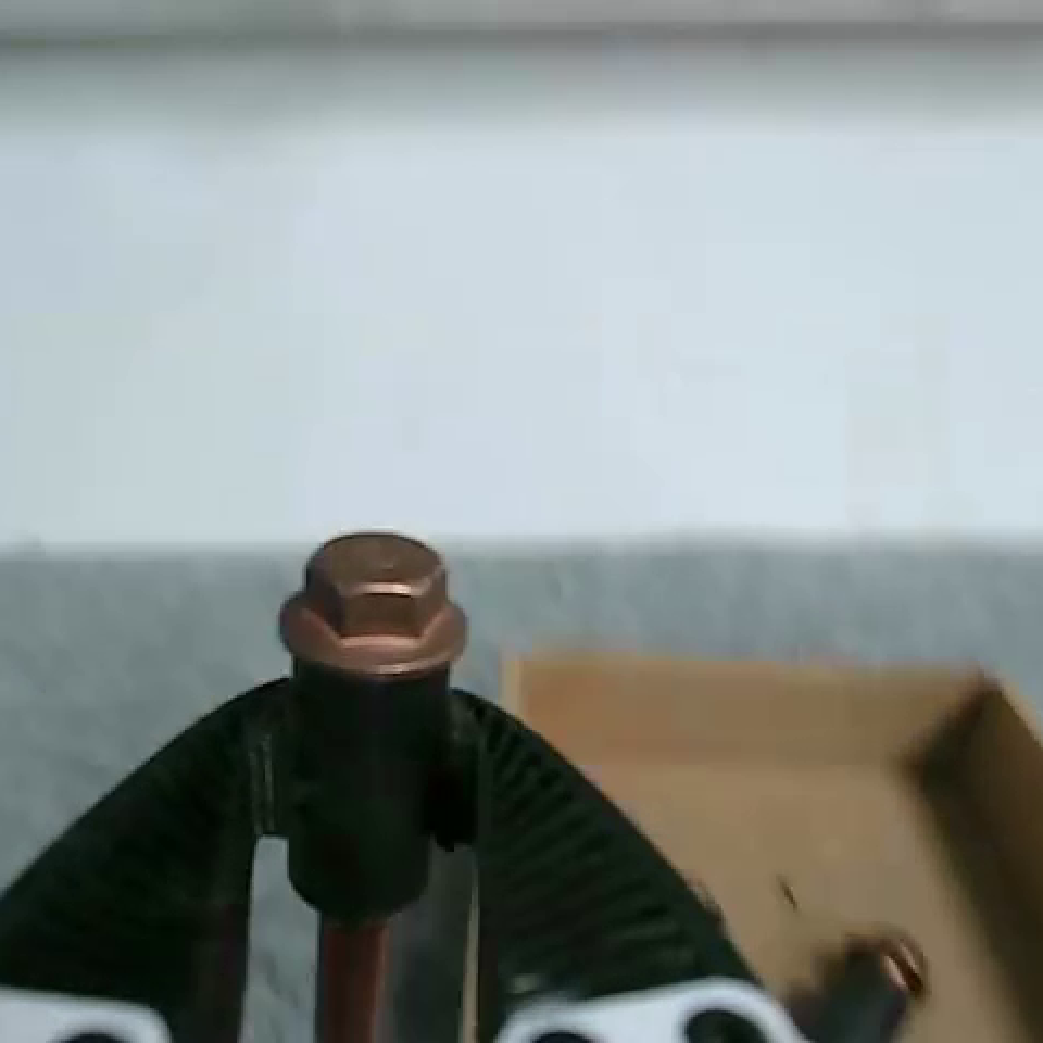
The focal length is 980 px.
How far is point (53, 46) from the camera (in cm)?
39.1
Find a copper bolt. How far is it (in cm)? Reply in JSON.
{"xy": [372, 613], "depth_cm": 10.3}
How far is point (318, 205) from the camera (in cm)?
41.7
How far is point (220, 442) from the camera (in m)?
0.460
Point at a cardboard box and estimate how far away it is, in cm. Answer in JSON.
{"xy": [839, 802], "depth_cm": 31.5}
